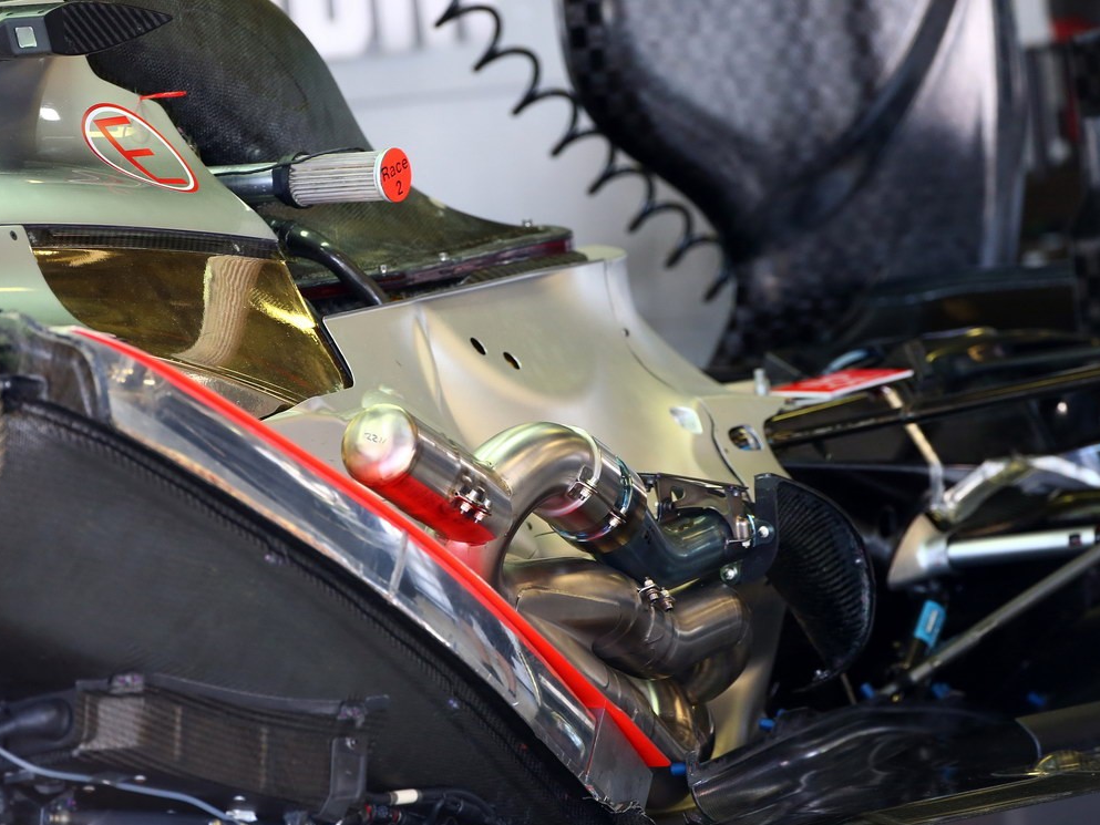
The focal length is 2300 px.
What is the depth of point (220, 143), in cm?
246.0
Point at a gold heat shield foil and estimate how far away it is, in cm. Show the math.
Pixel: (201, 315)
Opposite edges: (33, 253), (346, 369)
Size in the image = √((346 - 33)² + (369 - 253)²) = 334 px
Actual size ≈ 29.0 cm
Distance = focal length · actual size / size in the image = 2300 · 29.0 / 334 = 199.7 cm
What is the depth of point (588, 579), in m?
2.06
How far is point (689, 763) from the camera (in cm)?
213.3
